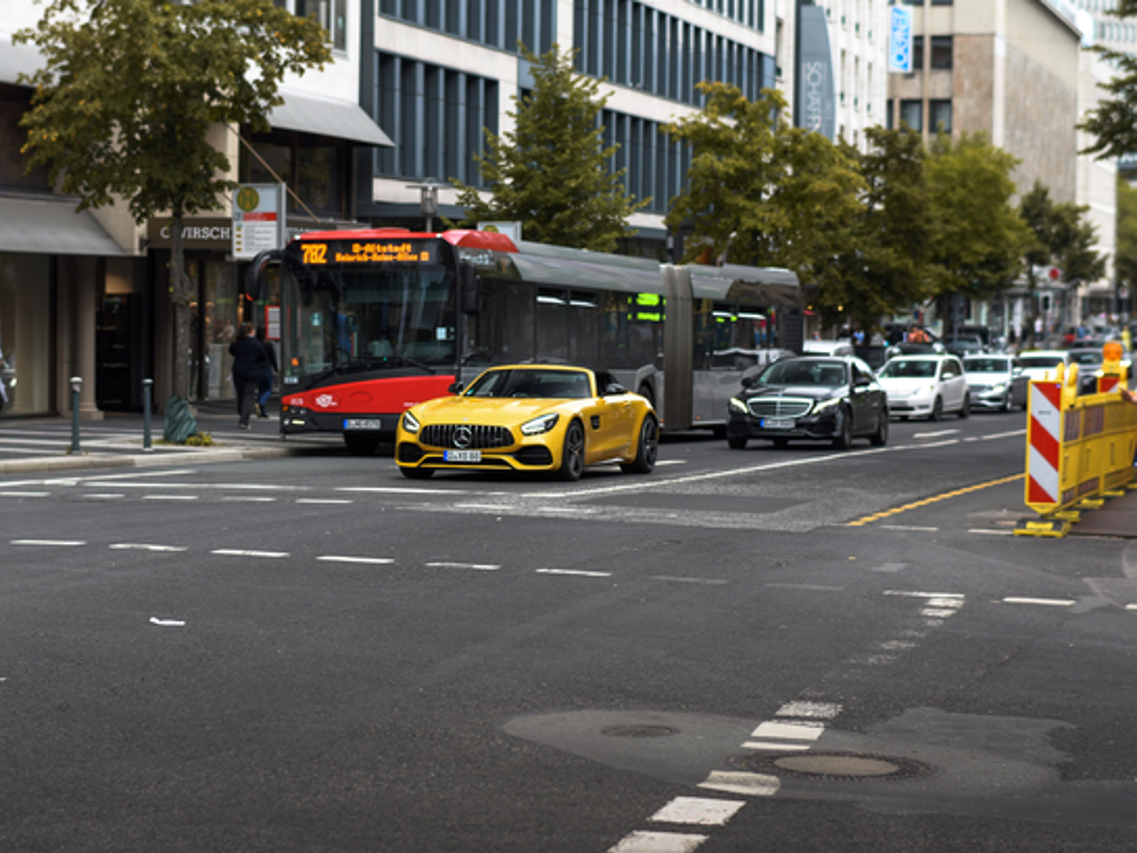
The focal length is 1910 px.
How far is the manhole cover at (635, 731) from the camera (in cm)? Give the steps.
Edge pixels: (601, 730), (678, 730)
Real size ≈ 29.1 cm
Size in pixels = 678 − 601 = 77 px
Distance = focal length × real size ÷ size in pixels = 1910 × 29.1 ÷ 77 = 721.8 cm
